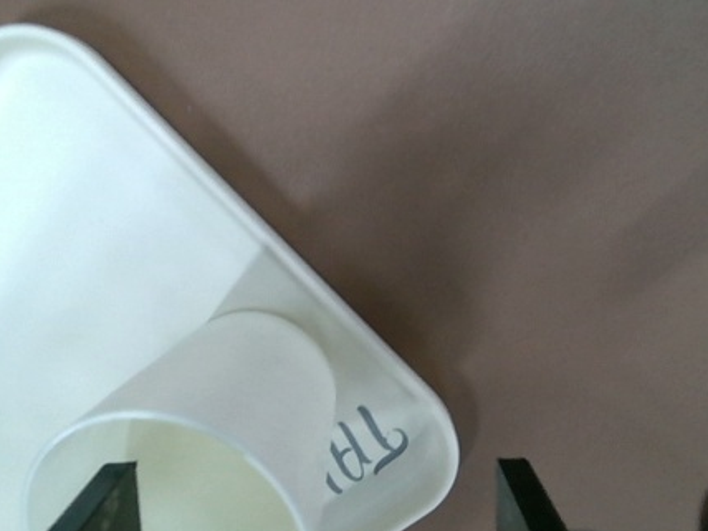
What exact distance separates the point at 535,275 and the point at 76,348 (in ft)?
0.56

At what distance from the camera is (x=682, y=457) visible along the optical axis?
8.91 inches

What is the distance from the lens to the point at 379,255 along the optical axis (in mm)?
218

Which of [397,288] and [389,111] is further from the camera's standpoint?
[397,288]

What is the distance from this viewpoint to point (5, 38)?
0.651 ft

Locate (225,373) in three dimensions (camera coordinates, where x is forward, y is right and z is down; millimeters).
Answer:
(173, -34, 29)

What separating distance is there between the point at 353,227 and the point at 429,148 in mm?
37

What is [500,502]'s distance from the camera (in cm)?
14.7

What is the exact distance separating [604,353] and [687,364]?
0.089ft

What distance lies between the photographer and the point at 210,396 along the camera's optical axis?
0.521ft

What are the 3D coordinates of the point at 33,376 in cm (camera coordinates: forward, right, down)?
(25.4, -12.6, 4.4)

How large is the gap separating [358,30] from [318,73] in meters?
0.02

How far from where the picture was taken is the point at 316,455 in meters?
0.17

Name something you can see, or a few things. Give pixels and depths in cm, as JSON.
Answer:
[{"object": "tray", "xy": [9, 222], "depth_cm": 23.1}]

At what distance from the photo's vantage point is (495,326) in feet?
0.72

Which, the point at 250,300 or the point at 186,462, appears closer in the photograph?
the point at 186,462

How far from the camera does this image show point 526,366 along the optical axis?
0.734ft

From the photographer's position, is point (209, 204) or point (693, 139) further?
point (209, 204)
